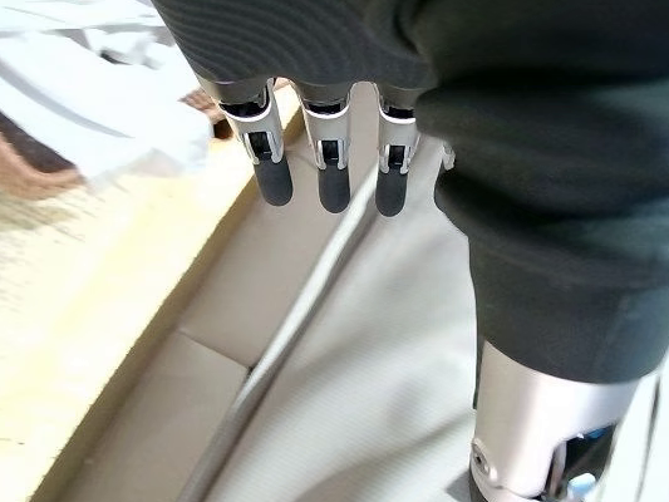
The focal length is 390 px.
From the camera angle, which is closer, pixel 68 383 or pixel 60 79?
pixel 60 79

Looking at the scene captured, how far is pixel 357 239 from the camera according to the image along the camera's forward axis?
43.8cm

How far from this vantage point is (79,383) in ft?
1.614

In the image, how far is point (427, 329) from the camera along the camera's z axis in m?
0.342

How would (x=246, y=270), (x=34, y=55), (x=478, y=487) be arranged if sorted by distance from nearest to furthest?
1. (x=478, y=487)
2. (x=34, y=55)
3. (x=246, y=270)

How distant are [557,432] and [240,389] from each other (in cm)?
34.8

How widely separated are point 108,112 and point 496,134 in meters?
0.320

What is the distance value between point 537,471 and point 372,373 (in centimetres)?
27.0

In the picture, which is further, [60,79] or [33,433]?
[33,433]

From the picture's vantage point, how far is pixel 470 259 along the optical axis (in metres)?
0.069

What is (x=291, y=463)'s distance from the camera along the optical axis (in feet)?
1.033

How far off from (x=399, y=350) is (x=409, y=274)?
8.1 centimetres

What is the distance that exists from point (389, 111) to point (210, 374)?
30.3 cm

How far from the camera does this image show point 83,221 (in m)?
0.498

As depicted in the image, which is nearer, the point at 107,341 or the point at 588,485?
the point at 588,485

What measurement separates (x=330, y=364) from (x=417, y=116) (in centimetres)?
30.7

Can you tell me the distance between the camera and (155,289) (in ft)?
1.793

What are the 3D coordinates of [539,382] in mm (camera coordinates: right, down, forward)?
(35, 22, 64)

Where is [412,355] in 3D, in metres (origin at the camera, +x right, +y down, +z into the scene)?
(0.069, 0.092, 0.334)

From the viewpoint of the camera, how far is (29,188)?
29.6cm

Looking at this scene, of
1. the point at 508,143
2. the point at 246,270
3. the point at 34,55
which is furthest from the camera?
the point at 246,270

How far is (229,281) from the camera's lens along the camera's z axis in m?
0.388

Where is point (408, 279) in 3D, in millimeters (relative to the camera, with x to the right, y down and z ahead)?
(74, 28, 380)
